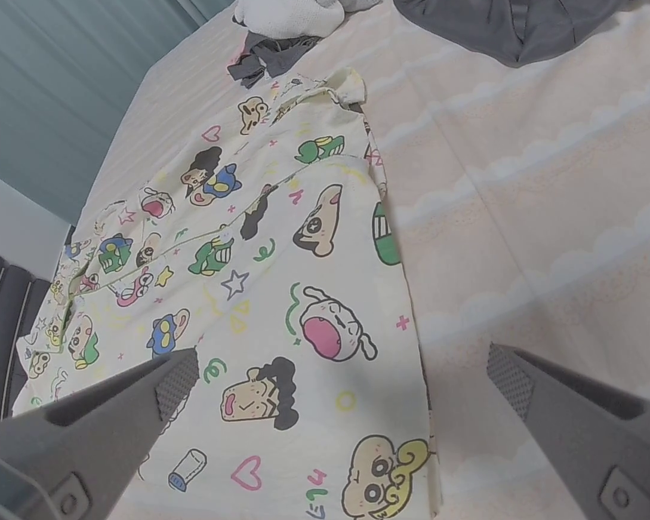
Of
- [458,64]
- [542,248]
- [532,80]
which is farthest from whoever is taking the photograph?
[458,64]

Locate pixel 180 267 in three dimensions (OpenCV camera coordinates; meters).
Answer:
(-0.140, 0.011, 0.288)

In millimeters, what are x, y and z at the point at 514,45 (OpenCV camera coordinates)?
(162, -174, 192)

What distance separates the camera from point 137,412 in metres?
0.067

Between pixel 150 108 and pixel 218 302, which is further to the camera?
pixel 150 108

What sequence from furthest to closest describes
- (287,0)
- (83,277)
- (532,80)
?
(83,277) > (287,0) > (532,80)

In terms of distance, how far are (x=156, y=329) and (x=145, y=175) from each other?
327 mm

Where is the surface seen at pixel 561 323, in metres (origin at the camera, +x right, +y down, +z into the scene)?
(0.115, 0.036, 0.130)

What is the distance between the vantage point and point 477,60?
219 millimetres

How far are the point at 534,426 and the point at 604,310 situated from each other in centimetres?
9.1

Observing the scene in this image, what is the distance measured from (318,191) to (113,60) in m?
1.633

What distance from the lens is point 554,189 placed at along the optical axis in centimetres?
15.3

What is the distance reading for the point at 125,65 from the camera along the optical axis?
116.4 cm

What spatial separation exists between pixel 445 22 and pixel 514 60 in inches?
4.38

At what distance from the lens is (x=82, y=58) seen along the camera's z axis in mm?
1055

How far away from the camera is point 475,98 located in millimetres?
206

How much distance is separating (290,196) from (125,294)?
0.783 feet

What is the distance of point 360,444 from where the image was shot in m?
0.152

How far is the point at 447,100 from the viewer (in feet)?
0.721

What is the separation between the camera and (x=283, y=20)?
339mm

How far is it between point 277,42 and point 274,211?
0.310 meters

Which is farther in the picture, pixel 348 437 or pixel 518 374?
pixel 348 437

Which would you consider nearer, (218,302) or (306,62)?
(218,302)
